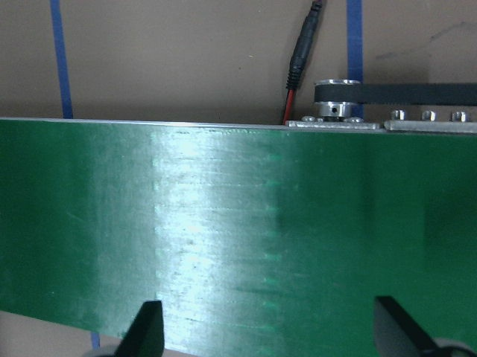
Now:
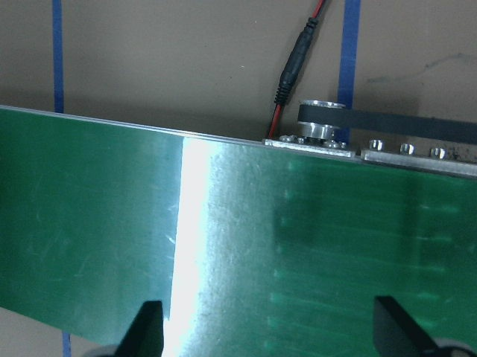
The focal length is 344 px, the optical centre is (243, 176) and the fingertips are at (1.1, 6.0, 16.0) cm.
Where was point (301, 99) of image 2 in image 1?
[314, 81]
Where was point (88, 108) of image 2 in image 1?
[97, 114]
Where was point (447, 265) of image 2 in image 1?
out of view
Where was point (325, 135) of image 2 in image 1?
[343, 113]
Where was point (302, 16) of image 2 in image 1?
[305, 2]
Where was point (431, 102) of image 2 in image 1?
[440, 72]
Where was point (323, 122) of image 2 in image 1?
[341, 99]
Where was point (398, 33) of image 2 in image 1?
[401, 8]
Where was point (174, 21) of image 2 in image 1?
[177, 18]
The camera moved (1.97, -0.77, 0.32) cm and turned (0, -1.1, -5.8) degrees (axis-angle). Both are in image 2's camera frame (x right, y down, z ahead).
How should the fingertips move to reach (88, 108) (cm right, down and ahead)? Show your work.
In image 1: (97, 114)
Lens distortion: small
Without the rotation = (97, 114) rotated by (0, 1.1, 5.8) degrees = (112, 100)
Disparity in x = 112 - 88 = 24 px
Pixels from centre = 112 - 243 = -131 px
Depth = (focal length * move right - pixels from centre * move ahead) / disparity = (344 * 1.97 - (-131) * 0.32) / 24 = (677.68 - (-41.92)) / 24 = 719.6 / 24 = 30.0 cm
Right of the camera = (x - centre x) * depth / focal length = (88 - 243) * 30.0 / 344 = -13.5 cm
Down from the camera = (y - centre y) * depth / focal length = (108 - 176) * 30.0 / 344 = -5.9 cm
From the fingertips = (right, down, depth) - fingertips = (-13.5, -5.9, 30.0) - (1.1, 6.0, 16.0) = (-14.6, -11.9, 14.0) cm
Is that point where the fingertips would close? no
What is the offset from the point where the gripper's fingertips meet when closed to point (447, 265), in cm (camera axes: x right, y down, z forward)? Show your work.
In image 1: out of view, so can't triangulate
Estimated depth: about 16.7 cm
Right of the camera = (x - centre x) * depth / focal length = (447 - 243) * 16.7 / 344 = 9.9 cm
Down from the camera = (y - centre y) * depth / focal length = (265 - 176) * 16.7 / 344 = 4.3 cm
From the fingertips = (right, down, depth) - fingertips = (9.9, 4.3, 16.7) - (1.1, 6.0, 16.0) = (8.8, -1.7, 0.7) cm
Is that point where the fingertips would close? no
